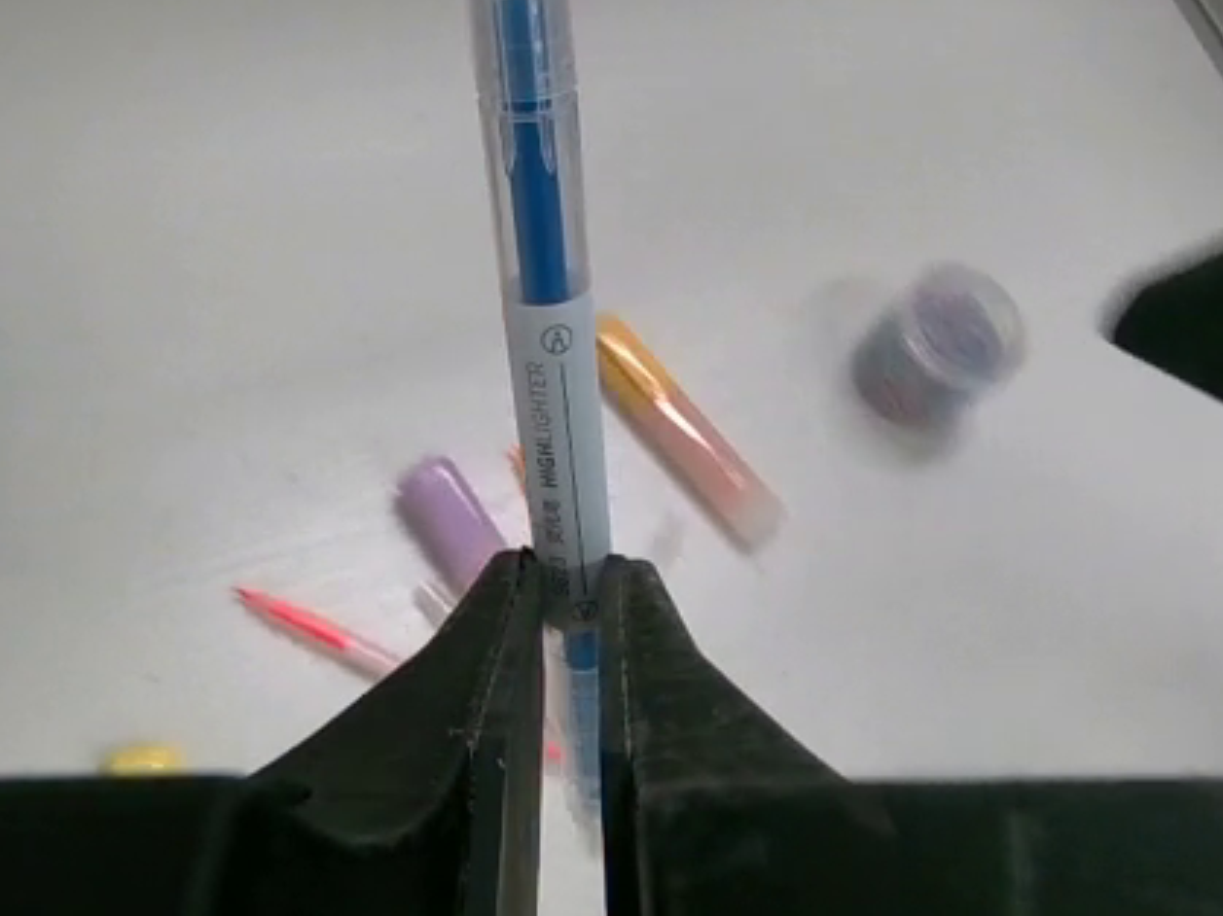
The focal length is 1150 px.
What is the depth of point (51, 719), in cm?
38.4
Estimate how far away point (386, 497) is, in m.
0.447
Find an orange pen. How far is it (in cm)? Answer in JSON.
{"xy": [634, 377], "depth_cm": 48.4}
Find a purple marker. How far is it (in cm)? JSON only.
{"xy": [439, 509], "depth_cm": 43.8}
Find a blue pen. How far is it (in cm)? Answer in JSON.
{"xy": [523, 94], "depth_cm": 10.7}
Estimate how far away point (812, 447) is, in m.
0.514
